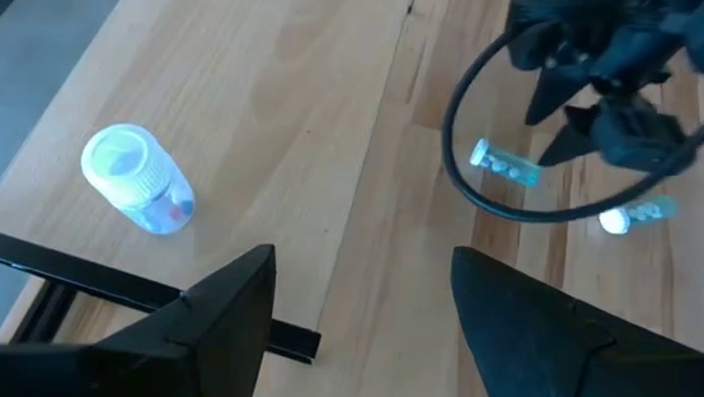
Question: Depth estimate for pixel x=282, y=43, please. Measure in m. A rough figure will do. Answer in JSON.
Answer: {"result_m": 0.27}

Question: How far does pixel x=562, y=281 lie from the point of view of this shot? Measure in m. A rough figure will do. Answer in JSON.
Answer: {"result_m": 0.38}

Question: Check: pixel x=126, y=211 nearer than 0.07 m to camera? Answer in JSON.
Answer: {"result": false}

